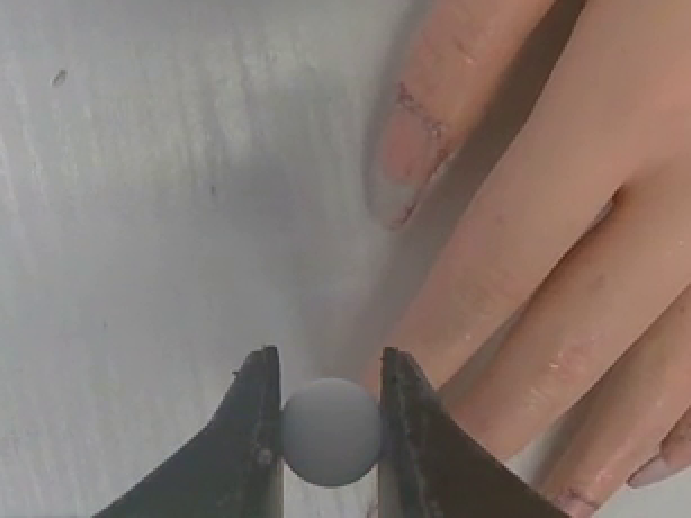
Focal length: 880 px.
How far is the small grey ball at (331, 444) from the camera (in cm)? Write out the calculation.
Real size ≈ 1.6 cm
Edges: (331, 379), (331, 487)
Apparent size = 487 − 379 = 108 px
Depth = focal length × real size / apparent size = 880 × 1.6 / 108 = 13.0 cm
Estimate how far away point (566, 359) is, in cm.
15.2
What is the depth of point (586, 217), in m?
0.143
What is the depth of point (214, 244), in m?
0.174
